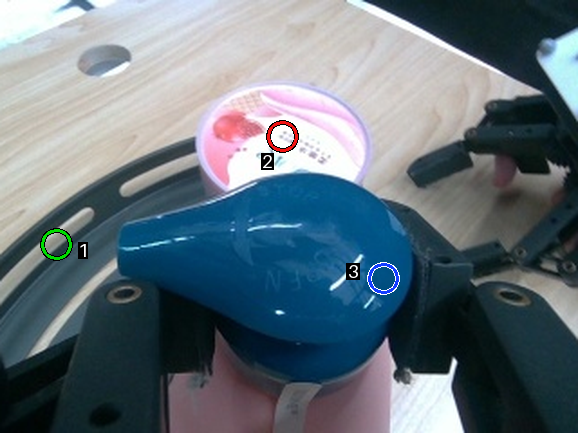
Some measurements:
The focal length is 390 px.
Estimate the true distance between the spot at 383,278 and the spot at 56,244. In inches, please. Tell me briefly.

It's about 9.0 in.

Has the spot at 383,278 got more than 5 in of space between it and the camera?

no

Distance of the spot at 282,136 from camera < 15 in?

yes

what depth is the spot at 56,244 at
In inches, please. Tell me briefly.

Close to 9.3 in.

